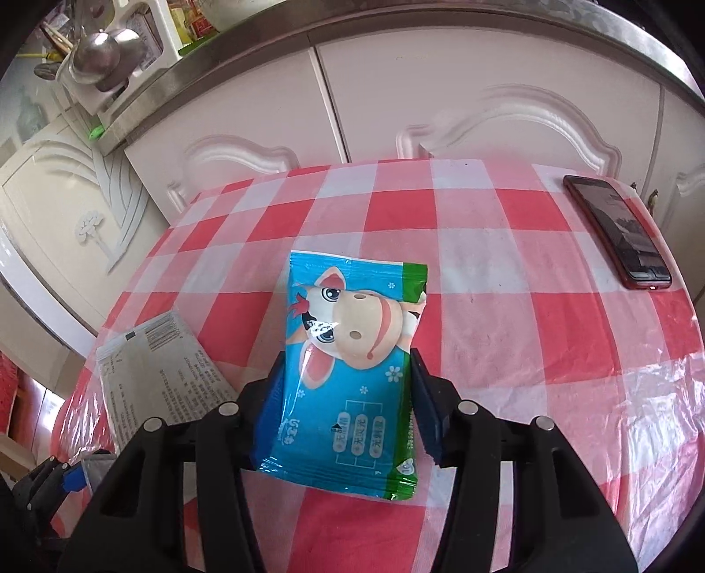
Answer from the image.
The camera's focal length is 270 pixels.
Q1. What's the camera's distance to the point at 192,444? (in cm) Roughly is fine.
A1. 6 cm

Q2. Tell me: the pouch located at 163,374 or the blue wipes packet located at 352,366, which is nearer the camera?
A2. the blue wipes packet

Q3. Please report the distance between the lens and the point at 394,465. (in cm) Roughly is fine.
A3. 9 cm

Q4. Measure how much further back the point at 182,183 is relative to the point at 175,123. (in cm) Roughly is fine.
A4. 9 cm

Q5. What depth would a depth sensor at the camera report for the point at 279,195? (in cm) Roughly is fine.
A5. 28 cm

